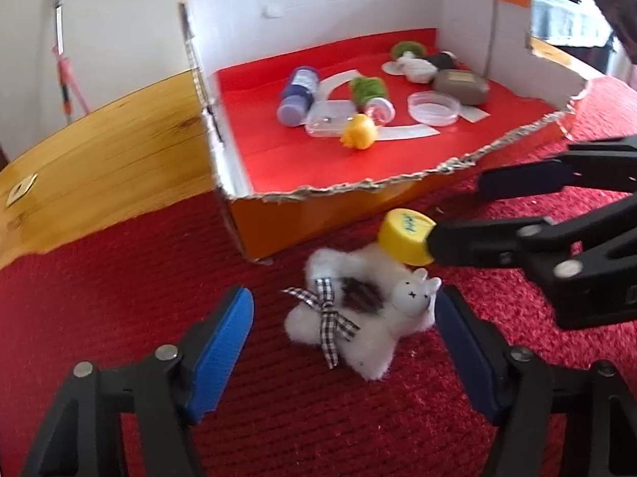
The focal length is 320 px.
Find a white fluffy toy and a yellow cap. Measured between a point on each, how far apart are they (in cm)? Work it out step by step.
White fluffy toy: pixel (367, 314), depth ≈ 12.6 cm
Yellow cap: pixel (406, 237), depth ≈ 13.5 cm
Offset across the image ≈ 3.6 cm
Depth offset = 13.5 − 12.6 = 0.9 cm
Straight-line distance = √(offset across the image² + depth offset²) = √(3.6² + 0.9²) = 3.7 cm
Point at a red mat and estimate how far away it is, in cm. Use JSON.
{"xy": [135, 288], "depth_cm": 14.4}
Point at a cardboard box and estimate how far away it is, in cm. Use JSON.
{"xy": [238, 139], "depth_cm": 22.8}
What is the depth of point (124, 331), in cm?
12.6
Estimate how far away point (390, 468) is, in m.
0.09
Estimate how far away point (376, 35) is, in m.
0.30
